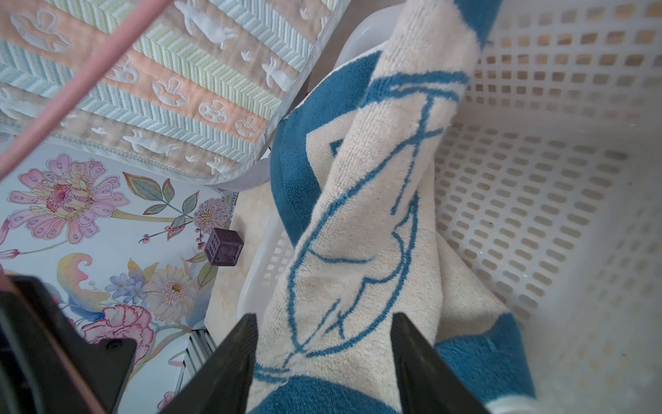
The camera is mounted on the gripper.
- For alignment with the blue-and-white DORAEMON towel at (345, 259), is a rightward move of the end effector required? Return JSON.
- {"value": true}
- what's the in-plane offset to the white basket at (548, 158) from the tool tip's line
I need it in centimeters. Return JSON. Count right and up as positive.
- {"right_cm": 18.3, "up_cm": 3.0}
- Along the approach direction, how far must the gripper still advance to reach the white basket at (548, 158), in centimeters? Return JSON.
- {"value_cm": 12.2}
